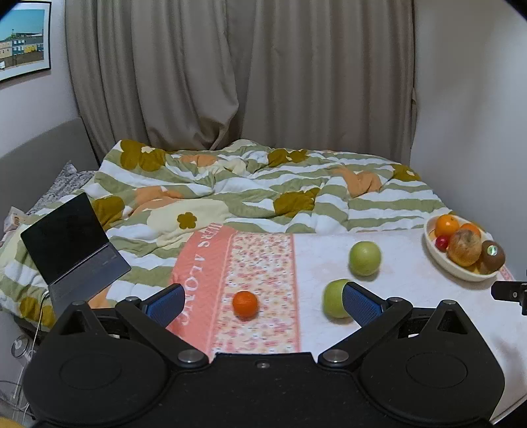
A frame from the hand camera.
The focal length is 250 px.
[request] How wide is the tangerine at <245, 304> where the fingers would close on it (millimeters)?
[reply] 35
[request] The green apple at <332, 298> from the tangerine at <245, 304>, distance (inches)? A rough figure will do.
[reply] 4
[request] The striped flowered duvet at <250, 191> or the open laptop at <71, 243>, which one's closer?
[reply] open laptop
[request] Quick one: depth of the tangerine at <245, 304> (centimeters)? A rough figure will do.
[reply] 31
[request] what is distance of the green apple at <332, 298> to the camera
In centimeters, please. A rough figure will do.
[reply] 30
